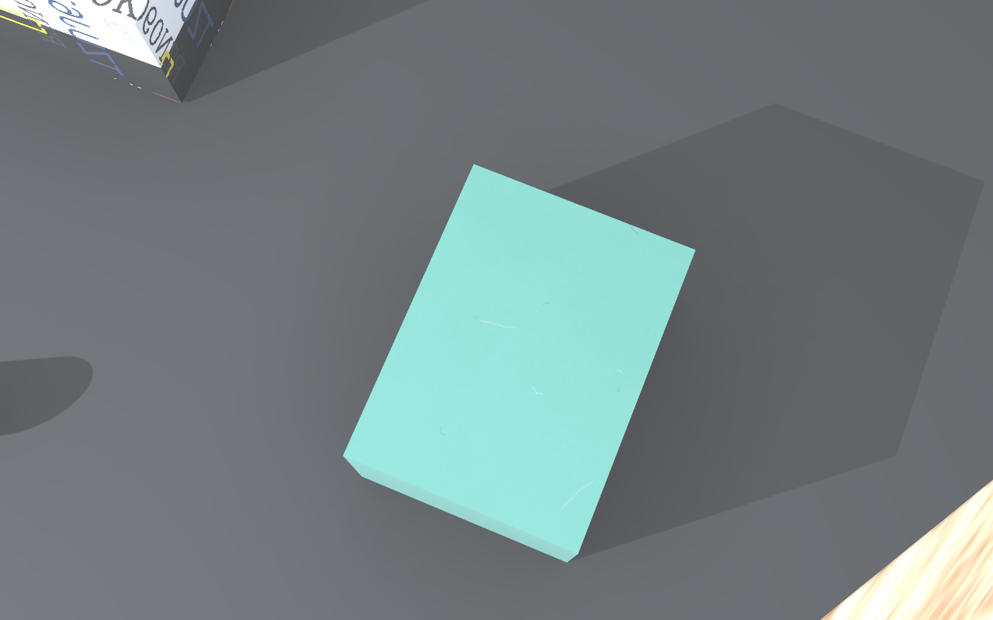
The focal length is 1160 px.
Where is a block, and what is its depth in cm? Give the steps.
Position in the image: (520, 363)
Edges: (404, 318), (634, 407)
Size in the image = sqrt((634 - 404)^2 + (407 - 318)^2) = 247 px
Actual size: about 4.8 cm
Distance from the camera = focal length * actual size / size in the image = 1160 * 4.8 / 247 = 22.5 cm
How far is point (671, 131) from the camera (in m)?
0.275
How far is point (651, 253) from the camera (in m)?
0.232
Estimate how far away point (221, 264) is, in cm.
26.6
